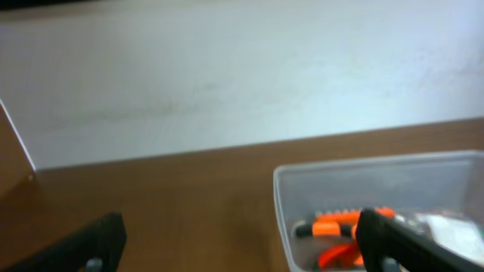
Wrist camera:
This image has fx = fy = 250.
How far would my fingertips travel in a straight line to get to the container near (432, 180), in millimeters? 411 millimeters
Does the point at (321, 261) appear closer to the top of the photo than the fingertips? no
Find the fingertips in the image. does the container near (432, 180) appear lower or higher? higher
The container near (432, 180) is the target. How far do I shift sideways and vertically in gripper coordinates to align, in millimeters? 296 millimeters to the right, then 157 millimeters down
